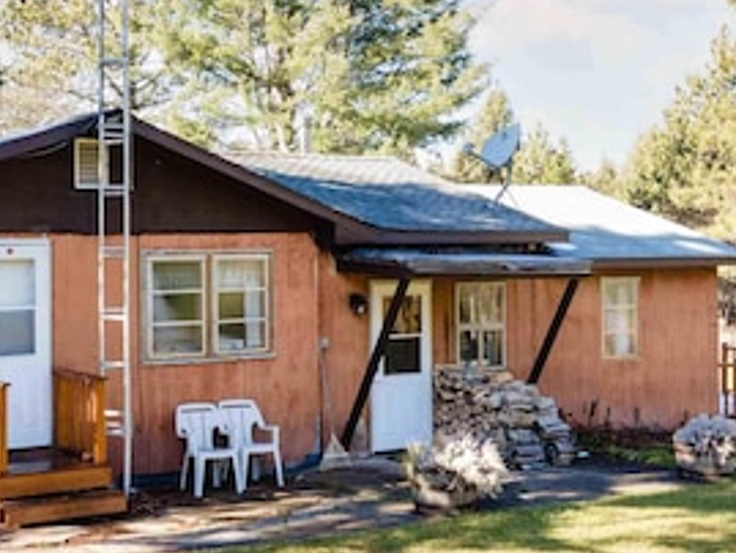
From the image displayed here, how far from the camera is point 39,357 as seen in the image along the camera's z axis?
1115 cm

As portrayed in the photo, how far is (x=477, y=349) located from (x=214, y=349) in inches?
157

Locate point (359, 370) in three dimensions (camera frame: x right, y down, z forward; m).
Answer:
(-0.11, 1.05, 13.73)

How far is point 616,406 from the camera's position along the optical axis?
1643cm

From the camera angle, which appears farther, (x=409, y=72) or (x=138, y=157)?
(x=409, y=72)

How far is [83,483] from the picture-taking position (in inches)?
408

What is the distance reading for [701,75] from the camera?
37996 mm

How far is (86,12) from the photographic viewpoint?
102 ft

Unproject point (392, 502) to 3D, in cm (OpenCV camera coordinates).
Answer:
(21, 208, 1149)

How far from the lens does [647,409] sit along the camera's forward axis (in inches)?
657

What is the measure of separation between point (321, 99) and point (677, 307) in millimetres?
13656

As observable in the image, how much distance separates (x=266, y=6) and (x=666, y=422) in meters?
15.9

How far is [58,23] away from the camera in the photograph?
32157 millimetres

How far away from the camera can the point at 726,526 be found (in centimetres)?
1087

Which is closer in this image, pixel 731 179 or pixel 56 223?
pixel 56 223

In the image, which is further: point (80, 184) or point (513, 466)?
point (513, 466)

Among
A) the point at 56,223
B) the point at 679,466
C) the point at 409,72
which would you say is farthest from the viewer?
the point at 409,72

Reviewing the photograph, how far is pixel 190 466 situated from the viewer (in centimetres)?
1188

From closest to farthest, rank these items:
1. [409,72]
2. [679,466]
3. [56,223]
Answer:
[56,223] → [679,466] → [409,72]

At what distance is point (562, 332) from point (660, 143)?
23.2 meters

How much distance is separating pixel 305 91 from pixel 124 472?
1900 centimetres

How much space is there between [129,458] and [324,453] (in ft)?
9.90

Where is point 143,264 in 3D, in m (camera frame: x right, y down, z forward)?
(-2.20, -0.12, 11.81)
